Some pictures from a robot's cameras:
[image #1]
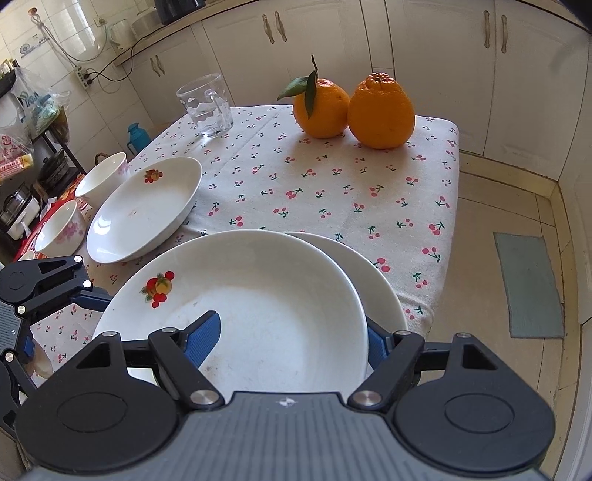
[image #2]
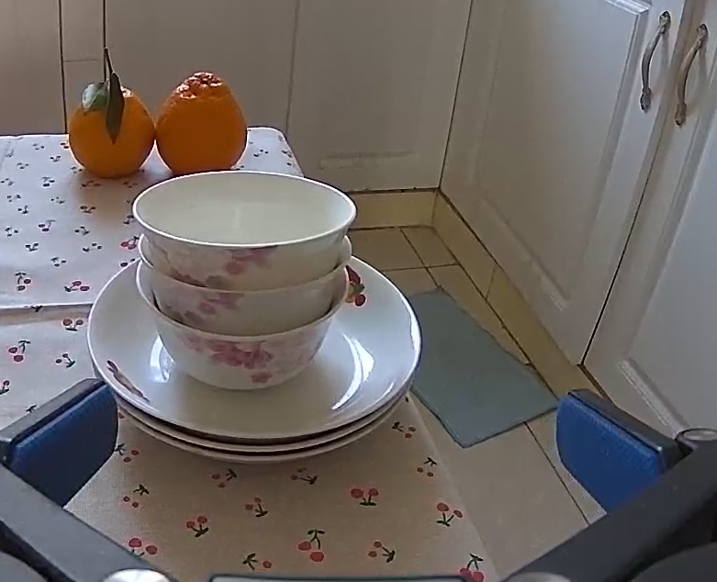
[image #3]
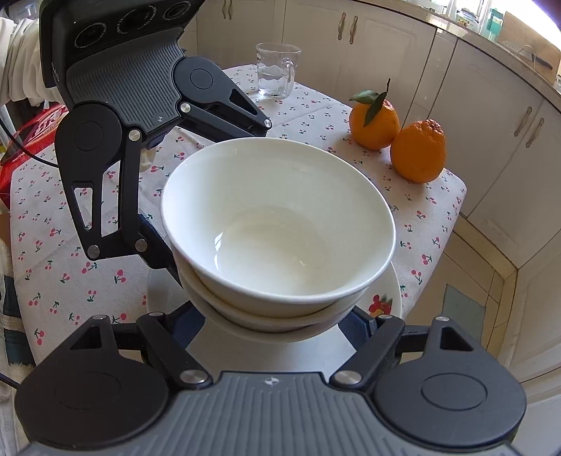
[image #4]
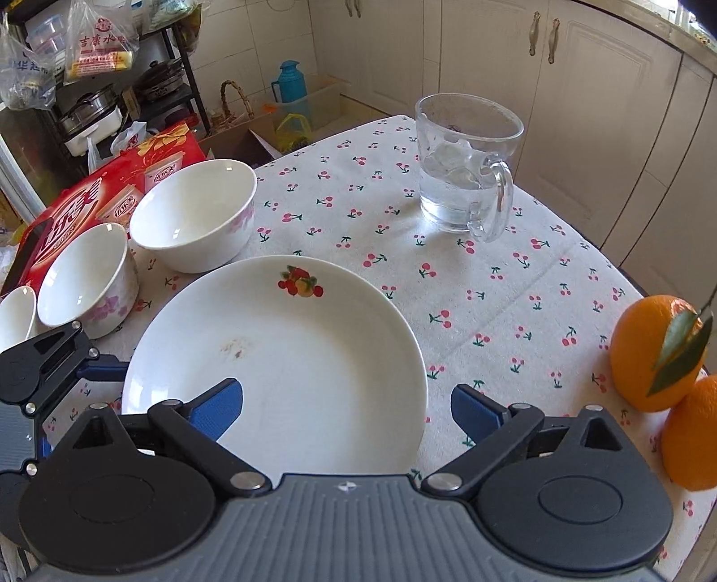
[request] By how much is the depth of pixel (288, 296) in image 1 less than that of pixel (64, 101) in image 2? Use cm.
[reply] 106.8
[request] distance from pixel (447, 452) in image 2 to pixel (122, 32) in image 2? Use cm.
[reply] 96.3
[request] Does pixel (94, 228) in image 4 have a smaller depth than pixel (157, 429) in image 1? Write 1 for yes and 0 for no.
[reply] 0
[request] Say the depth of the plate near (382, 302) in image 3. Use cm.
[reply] 18.1
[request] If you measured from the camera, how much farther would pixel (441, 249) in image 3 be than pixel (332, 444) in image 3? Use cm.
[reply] 23.2
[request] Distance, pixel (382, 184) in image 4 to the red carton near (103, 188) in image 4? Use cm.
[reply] 47.2
